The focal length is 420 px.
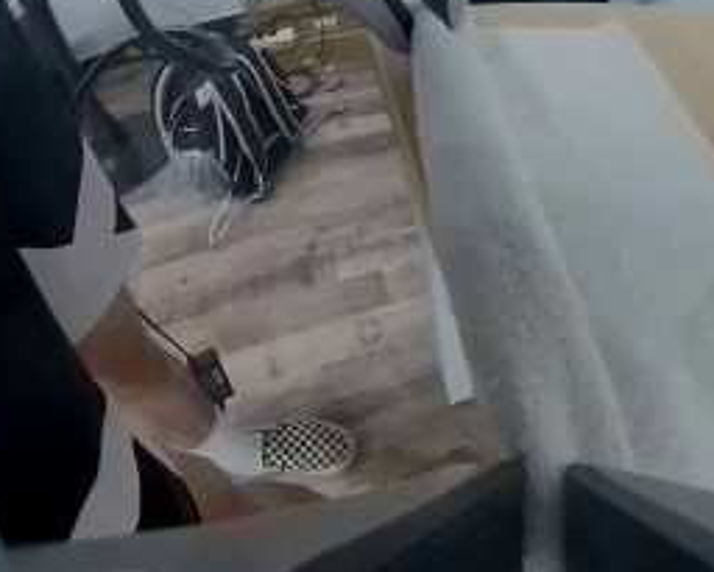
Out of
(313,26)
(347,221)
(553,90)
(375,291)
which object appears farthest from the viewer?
(313,26)

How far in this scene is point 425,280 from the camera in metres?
1.004

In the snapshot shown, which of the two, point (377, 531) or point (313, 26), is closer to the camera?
point (377, 531)

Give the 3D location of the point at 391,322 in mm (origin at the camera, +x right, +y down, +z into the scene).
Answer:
(75, 81, 970)

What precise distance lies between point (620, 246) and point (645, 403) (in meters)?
0.065

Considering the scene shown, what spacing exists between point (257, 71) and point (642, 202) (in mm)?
1114

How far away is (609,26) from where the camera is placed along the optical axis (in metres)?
0.234

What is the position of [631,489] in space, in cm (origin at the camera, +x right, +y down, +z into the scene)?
(5.8, 4.9, 7.7)

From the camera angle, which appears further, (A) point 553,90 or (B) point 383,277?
(B) point 383,277

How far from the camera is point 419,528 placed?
79mm

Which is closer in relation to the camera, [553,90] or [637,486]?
[637,486]

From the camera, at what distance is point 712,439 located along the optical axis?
10.0 cm

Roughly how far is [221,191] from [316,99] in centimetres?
48.9

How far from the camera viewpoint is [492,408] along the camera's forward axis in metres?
0.119

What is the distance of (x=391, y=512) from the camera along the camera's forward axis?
8.6 cm

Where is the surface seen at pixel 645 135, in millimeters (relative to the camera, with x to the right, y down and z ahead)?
(142, -80, 172)

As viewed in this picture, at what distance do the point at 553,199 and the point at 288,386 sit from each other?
2.809 feet

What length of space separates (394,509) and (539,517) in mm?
43

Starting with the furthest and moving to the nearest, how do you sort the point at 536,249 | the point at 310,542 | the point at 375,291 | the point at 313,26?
the point at 313,26 → the point at 375,291 → the point at 536,249 → the point at 310,542

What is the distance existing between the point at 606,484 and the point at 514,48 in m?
0.246

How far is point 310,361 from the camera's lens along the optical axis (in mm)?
966

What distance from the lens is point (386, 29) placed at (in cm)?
19.7

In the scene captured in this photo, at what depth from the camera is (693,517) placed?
0.059 meters
